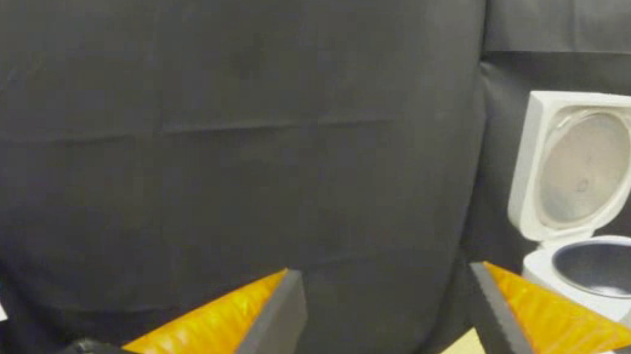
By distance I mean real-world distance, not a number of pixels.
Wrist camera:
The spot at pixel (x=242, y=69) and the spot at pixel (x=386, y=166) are 49.0 cm apart.
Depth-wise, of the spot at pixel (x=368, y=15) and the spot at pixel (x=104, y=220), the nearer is the spot at pixel (x=104, y=220).
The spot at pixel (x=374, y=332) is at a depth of 112.8 cm.
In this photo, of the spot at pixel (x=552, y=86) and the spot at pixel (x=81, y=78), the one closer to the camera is the spot at pixel (x=81, y=78).
